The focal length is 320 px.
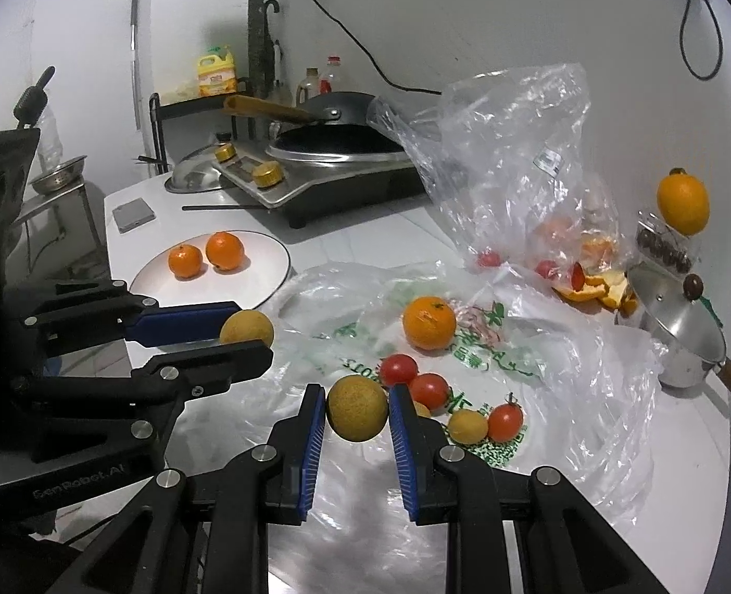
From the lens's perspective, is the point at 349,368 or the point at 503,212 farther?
the point at 503,212

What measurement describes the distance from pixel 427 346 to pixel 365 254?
16.9cm

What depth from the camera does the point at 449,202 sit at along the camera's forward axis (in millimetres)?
418

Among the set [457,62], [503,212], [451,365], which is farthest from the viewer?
[457,62]

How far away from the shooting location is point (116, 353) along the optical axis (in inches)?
43.78

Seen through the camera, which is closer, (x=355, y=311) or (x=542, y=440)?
(x=542, y=440)

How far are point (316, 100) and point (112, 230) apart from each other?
47.1 cm

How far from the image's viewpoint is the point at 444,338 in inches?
9.94

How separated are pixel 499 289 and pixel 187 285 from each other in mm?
320

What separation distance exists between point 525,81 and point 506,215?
16.6cm

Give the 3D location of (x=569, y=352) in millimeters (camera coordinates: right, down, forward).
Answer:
(149, 39, 198)

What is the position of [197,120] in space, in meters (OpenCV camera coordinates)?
(-0.679, -0.734, 1.043)

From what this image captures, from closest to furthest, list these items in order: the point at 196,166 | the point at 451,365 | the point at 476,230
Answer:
1. the point at 451,365
2. the point at 476,230
3. the point at 196,166

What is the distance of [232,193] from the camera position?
561mm

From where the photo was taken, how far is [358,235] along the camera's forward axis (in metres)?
0.430

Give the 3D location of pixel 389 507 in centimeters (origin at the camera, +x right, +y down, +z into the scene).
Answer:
(1.6, 12.6, 16.2)

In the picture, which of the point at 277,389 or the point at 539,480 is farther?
the point at 277,389

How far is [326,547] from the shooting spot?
0.140 metres

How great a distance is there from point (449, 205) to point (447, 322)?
0.227 metres

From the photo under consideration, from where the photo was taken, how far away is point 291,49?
0.870m

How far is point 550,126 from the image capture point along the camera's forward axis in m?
0.286

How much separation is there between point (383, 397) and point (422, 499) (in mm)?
55

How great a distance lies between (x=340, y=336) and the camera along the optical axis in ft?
0.880
